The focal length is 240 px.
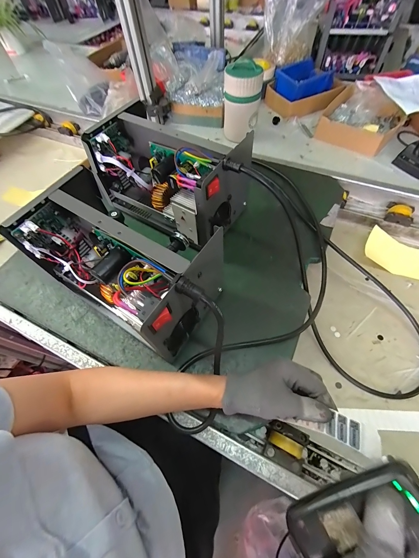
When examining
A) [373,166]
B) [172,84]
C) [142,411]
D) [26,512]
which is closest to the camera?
[26,512]

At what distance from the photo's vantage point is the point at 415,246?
572 mm

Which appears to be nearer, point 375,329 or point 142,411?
point 142,411

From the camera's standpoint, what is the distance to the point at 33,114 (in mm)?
851

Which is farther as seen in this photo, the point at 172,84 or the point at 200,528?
the point at 172,84

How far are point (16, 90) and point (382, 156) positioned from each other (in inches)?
52.45

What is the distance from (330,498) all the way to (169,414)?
0.702 feet

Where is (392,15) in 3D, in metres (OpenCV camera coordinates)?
(0.555, -0.798, 0.720)

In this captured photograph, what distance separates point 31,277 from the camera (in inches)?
18.86

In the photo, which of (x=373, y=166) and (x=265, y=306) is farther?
(x=373, y=166)

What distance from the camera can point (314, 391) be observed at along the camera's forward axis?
0.881 ft

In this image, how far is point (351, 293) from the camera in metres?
0.522

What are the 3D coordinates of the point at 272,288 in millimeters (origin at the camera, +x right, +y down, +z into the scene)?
(117, 18, 441)

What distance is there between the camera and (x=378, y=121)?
67.1cm

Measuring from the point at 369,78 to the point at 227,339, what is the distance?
915 mm

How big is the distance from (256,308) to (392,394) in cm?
28.0

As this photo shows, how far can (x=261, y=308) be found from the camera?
0.417 meters

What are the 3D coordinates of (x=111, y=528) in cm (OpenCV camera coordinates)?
(-8.4, 21.5, 20.5)

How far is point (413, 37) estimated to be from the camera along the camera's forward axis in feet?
3.710

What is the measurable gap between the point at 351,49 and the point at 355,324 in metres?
0.931

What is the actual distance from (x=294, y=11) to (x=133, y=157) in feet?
2.240

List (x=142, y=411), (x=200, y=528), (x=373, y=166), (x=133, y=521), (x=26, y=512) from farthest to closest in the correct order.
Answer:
(x=373, y=166)
(x=200, y=528)
(x=142, y=411)
(x=133, y=521)
(x=26, y=512)

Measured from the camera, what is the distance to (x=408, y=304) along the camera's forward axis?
0.502 meters
